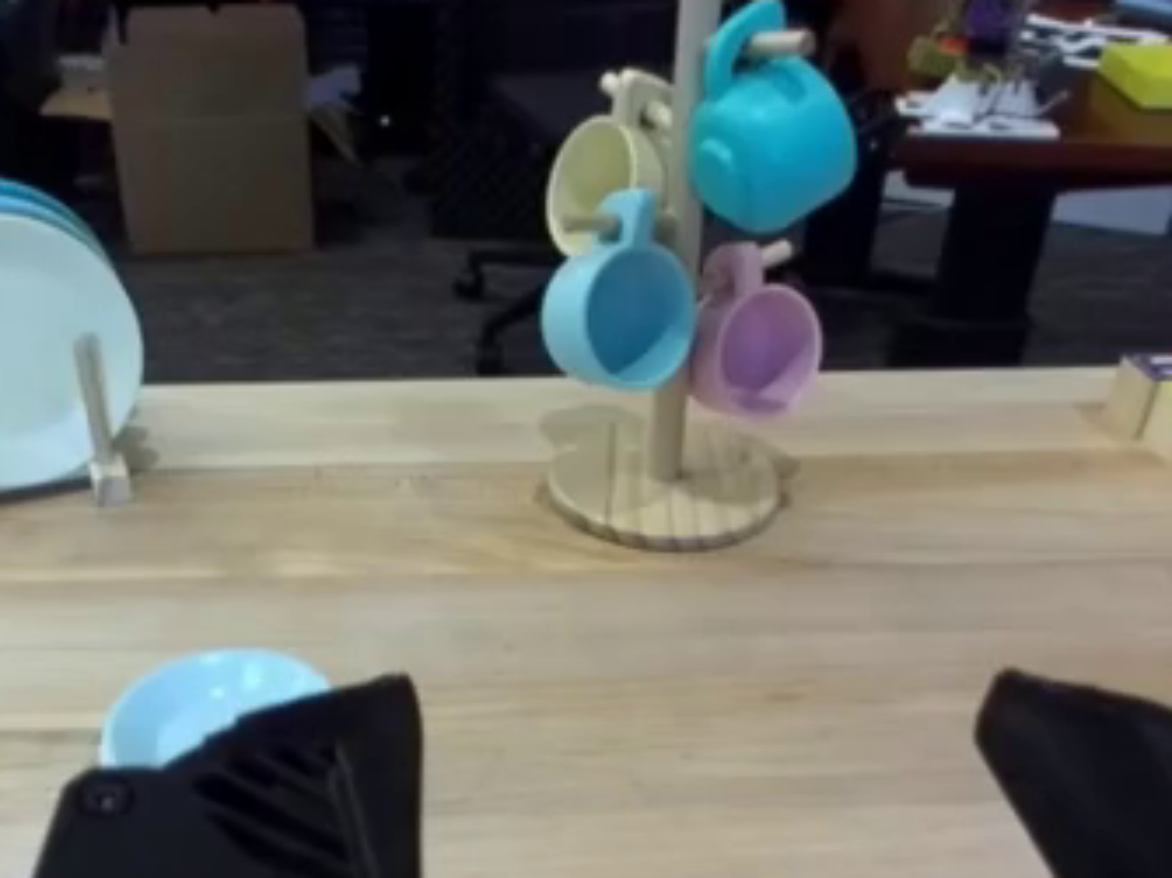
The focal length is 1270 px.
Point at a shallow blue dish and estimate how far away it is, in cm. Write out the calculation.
Position in the image: (208, 687)
Edge pixels: (102, 742), (287, 658)
Size in pixels = √((287 − 102)² + (742 − 658)²) = 203 px
Real size ≈ 7.0 cm
Depth = focal length × real size / size in pixels = 1270 × 7.0 / 203 = 43.8 cm
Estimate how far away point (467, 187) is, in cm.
312.4
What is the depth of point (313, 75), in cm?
348.5
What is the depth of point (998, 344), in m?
1.53
